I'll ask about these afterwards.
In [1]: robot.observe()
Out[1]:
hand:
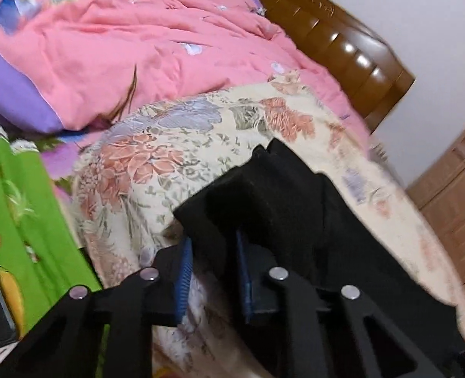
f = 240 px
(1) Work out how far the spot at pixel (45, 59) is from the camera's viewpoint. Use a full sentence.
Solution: Relative to the camera, the spot at pixel (45, 59) sits at a depth of 21.1 centimeters.
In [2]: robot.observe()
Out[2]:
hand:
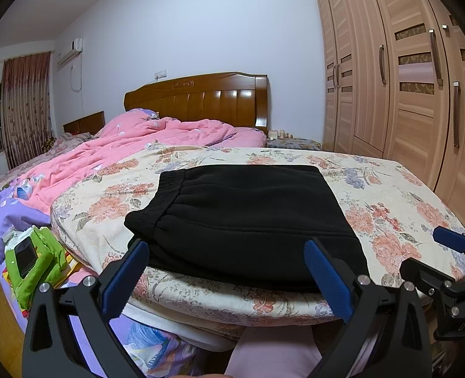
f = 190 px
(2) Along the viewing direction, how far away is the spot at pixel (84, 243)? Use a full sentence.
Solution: The depth of the spot at pixel (84, 243) is 25.4 centimeters.
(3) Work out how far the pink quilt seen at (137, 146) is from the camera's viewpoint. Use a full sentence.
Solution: The estimated depth of the pink quilt seen at (137, 146) from the camera is 98.1 centimeters.
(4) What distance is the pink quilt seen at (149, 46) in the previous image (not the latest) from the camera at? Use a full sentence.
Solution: The camera is separated from the pink quilt seen at (149, 46) in the previous image (not the latest) by 32.1 centimeters.
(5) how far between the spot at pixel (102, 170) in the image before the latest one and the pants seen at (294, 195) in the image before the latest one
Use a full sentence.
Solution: Going straight from the spot at pixel (102, 170) in the image before the latest one to the pants seen at (294, 195) in the image before the latest one covers 12.5 centimeters.
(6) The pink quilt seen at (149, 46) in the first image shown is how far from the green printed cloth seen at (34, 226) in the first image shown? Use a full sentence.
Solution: Measured point to point, the green printed cloth seen at (34, 226) in the first image shown and the pink quilt seen at (149, 46) in the first image shown are 32.0 centimeters apart.
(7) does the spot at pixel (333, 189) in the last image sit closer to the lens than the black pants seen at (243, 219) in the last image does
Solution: no
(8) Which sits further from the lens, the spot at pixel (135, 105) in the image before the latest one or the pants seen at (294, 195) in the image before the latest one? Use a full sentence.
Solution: Looking at the pants seen at (294, 195) in the image before the latest one and the spot at pixel (135, 105) in the image before the latest one, the one further back is the spot at pixel (135, 105) in the image before the latest one.
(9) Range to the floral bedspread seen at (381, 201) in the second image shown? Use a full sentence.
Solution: The distance from the camera to the floral bedspread seen at (381, 201) in the second image shown is 34.3 centimeters.
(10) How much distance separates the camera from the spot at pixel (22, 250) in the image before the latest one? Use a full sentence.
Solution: The estimated depth of the spot at pixel (22, 250) in the image before the latest one from the camera is 12.9 centimeters.
